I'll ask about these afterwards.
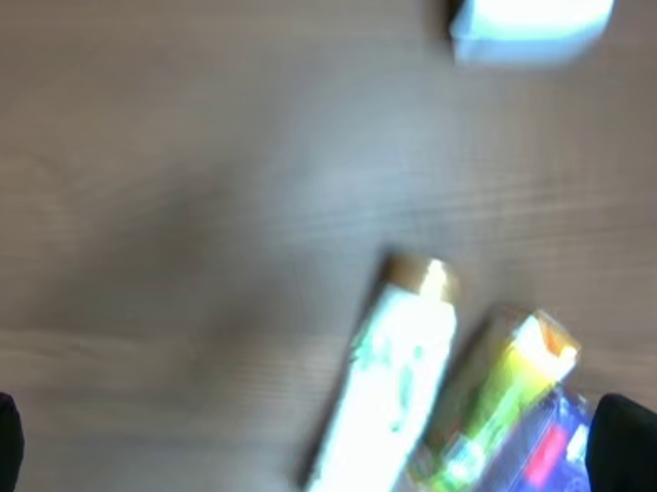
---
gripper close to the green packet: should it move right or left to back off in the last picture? Left
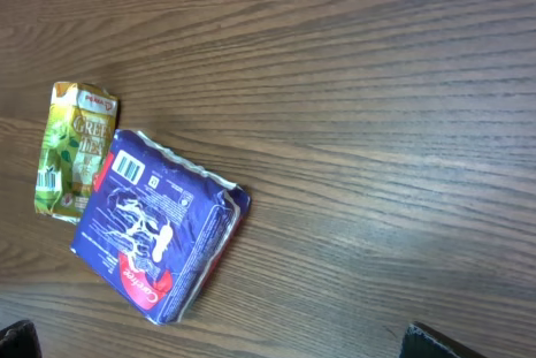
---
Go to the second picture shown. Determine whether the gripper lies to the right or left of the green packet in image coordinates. Right
